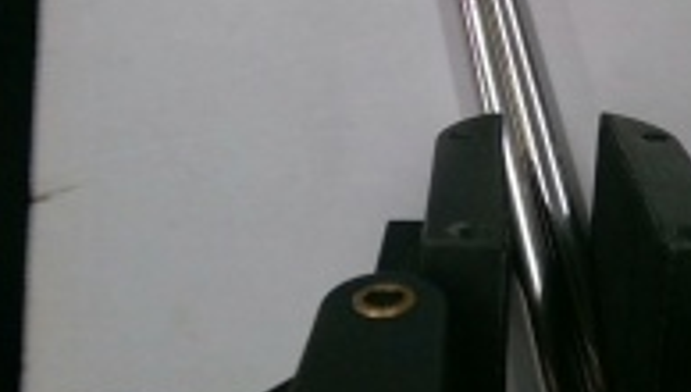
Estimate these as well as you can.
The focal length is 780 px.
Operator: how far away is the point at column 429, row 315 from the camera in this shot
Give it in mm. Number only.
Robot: 65
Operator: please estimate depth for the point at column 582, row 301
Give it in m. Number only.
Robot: 0.091
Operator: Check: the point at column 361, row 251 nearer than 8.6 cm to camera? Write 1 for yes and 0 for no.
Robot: 0
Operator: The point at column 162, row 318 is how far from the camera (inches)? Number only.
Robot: 4.7
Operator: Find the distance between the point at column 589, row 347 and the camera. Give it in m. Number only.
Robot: 0.089
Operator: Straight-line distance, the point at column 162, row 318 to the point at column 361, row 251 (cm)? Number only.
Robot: 3.0
